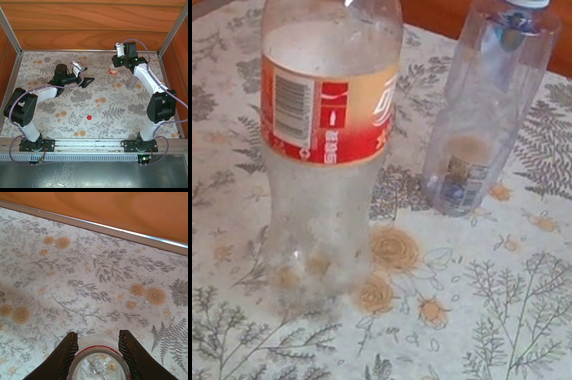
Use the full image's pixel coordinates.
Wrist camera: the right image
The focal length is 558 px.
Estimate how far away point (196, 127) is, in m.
0.458
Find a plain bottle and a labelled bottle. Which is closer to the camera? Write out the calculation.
Plain bottle: pixel (488, 92), depth: about 34.6 cm
Labelled bottle: pixel (329, 86), depth: about 23.7 cm
Compare the depths: 23.7 < 34.6
Closer: labelled bottle
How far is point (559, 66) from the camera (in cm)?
66.7
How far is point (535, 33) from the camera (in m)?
0.321
